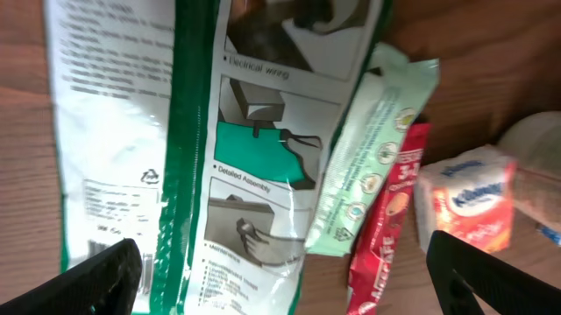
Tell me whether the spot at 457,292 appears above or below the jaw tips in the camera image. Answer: below
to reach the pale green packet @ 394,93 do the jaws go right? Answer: yep
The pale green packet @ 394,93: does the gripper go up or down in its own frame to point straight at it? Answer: up
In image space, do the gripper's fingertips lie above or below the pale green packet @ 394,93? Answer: below
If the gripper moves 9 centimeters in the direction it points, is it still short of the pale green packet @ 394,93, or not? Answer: nope
